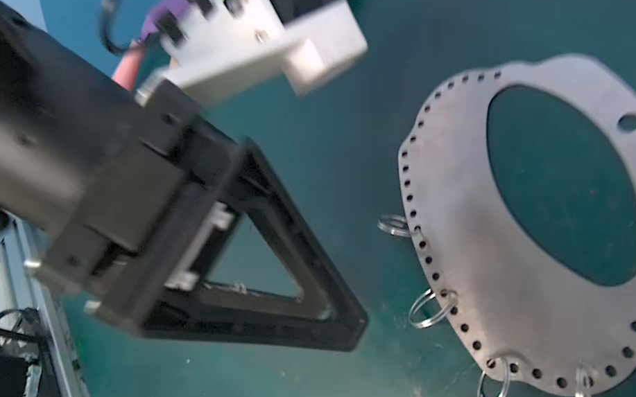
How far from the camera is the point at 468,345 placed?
0.20 m

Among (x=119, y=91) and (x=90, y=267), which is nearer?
(x=90, y=267)

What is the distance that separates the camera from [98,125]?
15.4 cm

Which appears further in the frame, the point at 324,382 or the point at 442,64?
the point at 442,64

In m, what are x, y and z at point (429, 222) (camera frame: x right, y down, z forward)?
(0.060, 0.012, 0.241)

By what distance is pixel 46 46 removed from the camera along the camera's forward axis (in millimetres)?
157

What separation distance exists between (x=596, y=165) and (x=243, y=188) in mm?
153

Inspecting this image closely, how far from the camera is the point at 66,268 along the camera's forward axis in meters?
0.13

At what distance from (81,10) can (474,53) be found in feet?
1.86

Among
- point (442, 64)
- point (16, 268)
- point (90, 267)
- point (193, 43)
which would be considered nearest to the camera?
point (90, 267)

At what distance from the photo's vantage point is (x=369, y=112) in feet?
1.00

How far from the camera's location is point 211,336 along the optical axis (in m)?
0.15

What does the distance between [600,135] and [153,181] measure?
18.5 centimetres

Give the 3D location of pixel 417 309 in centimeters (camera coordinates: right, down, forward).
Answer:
(5.0, 5.2, 22.6)

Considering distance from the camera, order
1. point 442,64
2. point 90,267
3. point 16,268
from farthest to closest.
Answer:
point 16,268
point 442,64
point 90,267

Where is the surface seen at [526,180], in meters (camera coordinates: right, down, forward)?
(0.100, -0.008, 0.214)

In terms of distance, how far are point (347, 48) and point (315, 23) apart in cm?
1.5

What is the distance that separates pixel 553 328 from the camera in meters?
0.18

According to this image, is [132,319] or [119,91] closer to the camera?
[132,319]

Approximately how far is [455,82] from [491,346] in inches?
5.56

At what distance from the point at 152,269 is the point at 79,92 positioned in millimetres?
60

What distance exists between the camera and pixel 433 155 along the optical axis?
10.08 inches

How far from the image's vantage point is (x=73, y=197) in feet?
0.50
